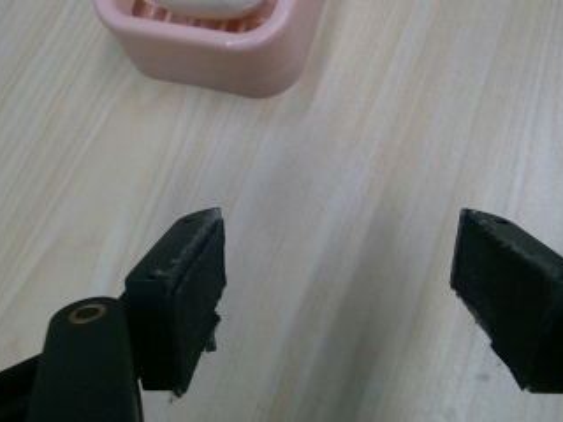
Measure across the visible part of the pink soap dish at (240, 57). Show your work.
True size ≈ 8.0 cm
Opposite edges: (124, 48), (308, 48)
Size in pixels = 308 - 124 = 184 px
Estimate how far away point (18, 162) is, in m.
0.177
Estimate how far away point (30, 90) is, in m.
0.186
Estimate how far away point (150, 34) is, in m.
0.151
